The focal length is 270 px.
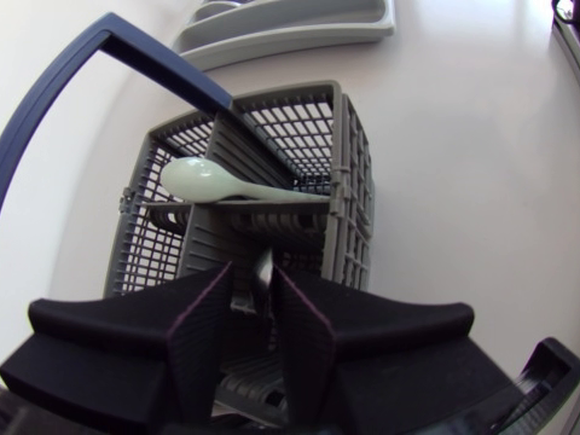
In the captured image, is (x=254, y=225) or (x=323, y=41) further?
(x=323, y=41)

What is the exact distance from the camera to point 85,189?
0.482 meters

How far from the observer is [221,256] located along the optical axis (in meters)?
0.150

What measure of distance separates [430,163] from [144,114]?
0.483 metres

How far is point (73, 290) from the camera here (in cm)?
39.6

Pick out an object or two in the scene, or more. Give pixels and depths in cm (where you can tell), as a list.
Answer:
- metal cutlery handle (262,268)
- white spoon (227,185): 14.3 cm

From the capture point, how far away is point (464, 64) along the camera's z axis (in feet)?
0.675

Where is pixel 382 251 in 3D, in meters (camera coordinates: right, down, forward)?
(0.072, 0.027, 0.204)

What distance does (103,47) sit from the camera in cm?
7.8

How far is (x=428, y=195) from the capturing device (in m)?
0.199

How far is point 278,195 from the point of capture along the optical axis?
0.167m

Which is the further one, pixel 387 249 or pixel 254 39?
pixel 254 39

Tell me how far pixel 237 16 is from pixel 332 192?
0.374m

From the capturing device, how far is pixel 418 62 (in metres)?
0.230

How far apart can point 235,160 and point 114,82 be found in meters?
0.652

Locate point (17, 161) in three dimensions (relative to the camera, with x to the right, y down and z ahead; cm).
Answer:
(-8.4, -1.6, 5.2)

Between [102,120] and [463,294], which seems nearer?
[463,294]

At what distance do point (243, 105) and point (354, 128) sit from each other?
0.066 m
